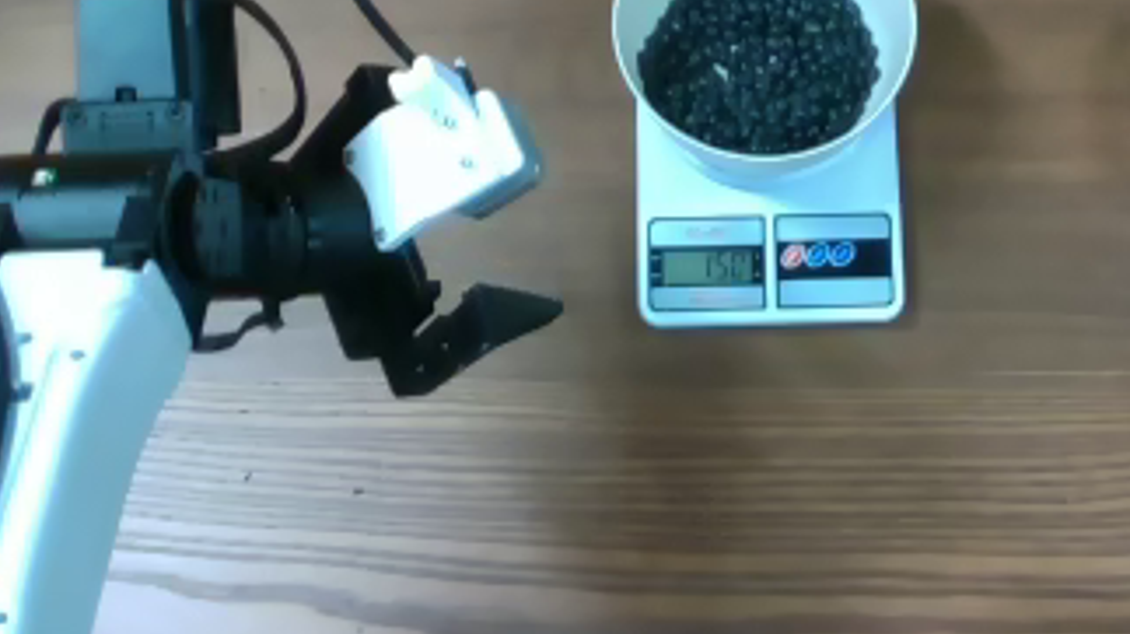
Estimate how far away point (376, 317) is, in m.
0.69
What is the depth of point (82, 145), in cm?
60.3
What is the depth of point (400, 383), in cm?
71.7
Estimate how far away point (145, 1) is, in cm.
60.3
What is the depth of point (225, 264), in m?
0.59
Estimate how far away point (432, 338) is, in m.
0.70
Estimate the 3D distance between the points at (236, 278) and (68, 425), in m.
0.17
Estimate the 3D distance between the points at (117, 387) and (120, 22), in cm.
16.4
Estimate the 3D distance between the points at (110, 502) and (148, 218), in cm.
9.6
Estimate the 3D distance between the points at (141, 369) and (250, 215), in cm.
12.8
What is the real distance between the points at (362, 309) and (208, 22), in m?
0.14
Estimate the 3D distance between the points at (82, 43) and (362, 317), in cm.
16.6
